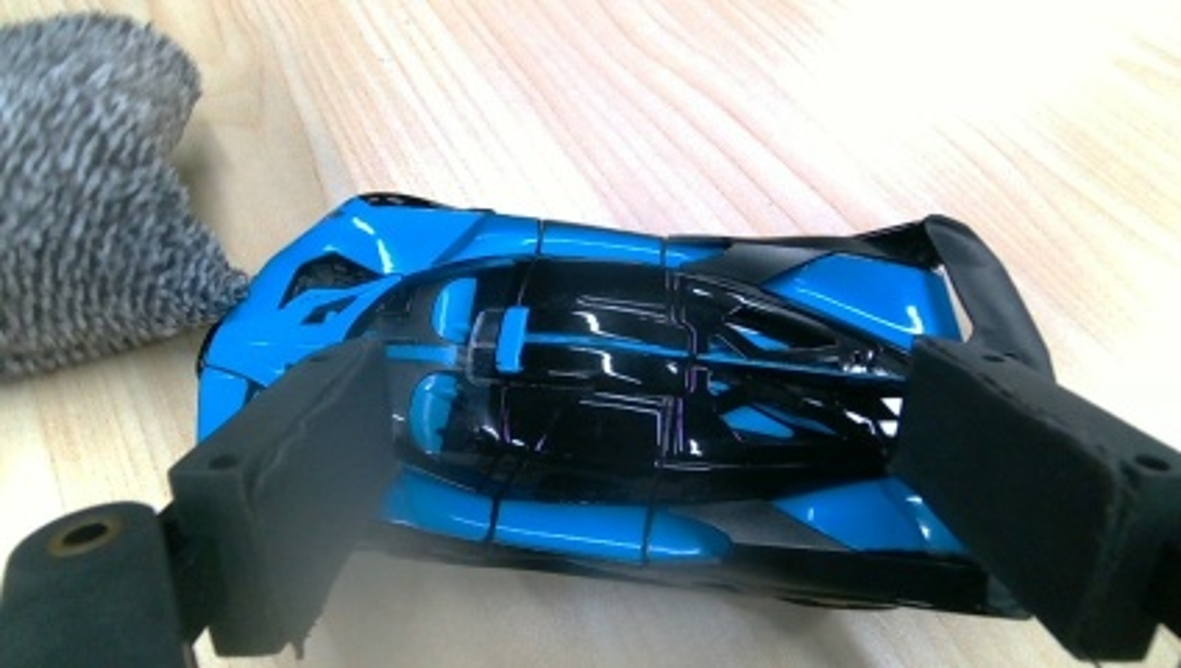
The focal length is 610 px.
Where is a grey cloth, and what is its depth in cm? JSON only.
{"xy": [115, 274], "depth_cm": 11.4}
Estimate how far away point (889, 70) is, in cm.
17.9
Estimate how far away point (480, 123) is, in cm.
16.5
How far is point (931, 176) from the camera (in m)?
0.160
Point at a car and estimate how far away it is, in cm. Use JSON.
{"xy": [650, 382], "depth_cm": 9.4}
